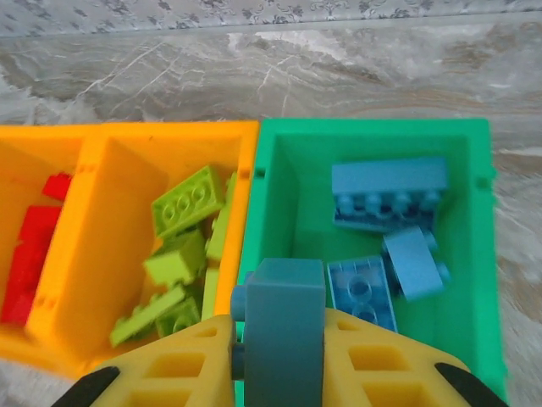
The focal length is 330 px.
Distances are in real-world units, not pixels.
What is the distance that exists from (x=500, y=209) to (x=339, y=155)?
120mm

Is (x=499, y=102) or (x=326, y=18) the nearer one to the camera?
(x=499, y=102)

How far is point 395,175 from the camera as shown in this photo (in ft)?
0.61

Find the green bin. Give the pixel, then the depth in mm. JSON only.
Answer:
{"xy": [470, 246], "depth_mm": 153}

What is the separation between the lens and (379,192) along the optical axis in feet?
0.62

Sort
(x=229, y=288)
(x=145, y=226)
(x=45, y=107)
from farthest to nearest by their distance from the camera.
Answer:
(x=45, y=107) > (x=145, y=226) > (x=229, y=288)

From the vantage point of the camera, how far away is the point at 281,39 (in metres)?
0.31

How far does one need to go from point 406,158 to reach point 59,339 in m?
0.23

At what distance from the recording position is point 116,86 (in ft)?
1.16

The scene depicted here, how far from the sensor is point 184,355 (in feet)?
0.23

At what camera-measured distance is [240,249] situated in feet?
0.59

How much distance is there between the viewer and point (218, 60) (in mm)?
323

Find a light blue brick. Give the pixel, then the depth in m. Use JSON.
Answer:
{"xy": [284, 326], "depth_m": 0.075}

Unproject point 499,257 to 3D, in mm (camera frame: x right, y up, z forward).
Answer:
(147, -35, 212)

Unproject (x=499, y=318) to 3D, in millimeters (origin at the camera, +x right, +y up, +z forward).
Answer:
(96, -48, 138)

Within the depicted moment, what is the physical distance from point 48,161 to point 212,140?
0.625 feet

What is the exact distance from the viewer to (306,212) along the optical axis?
249 mm

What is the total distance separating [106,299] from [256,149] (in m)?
0.15

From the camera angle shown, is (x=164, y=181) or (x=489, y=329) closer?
(x=489, y=329)
